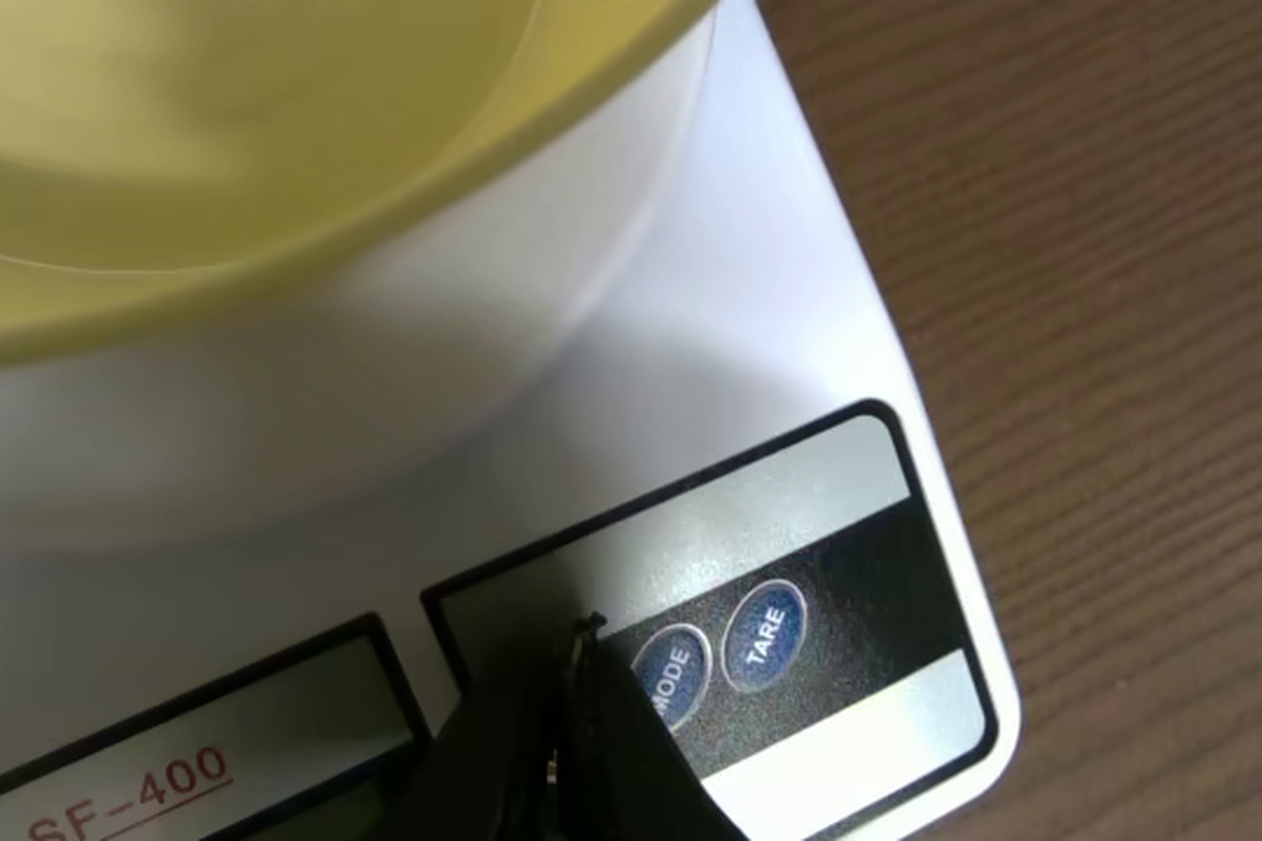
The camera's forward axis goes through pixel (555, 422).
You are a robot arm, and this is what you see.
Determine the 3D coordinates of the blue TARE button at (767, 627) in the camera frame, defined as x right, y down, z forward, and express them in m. (0.028, 0.027, 0.101)
